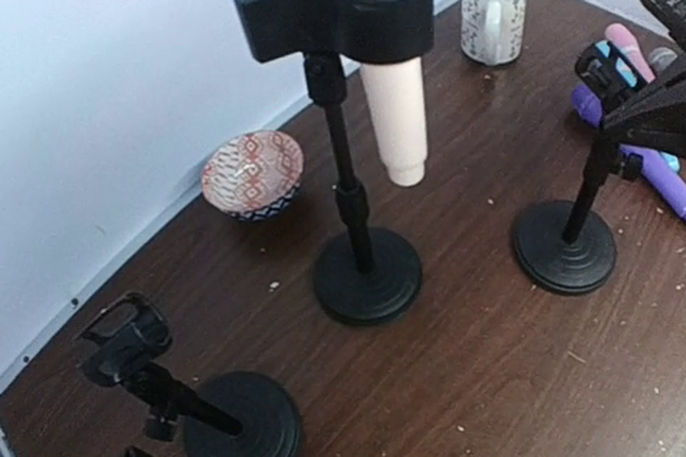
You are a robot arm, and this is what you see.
Going by the image alone, is the patterned bowl at (252, 178) on the right or the left of the mug at (495, 38)?
left

Is the patterned bowl at (252, 178) narrow enough for a parallel gripper with a 20 centimeters stroke? True or false?
true

Taking the mug at (495, 38) as the fixed target, in which direction, right or left, must the stand at (242, 433) travel within the frame?
right

To land on the patterned bowl at (252, 178), should the stand at (242, 433) move up or down on screen?
up

vertically in the picture, does the patterned bowl at (252, 178) go down or up to reach the mug at (495, 38)?
up

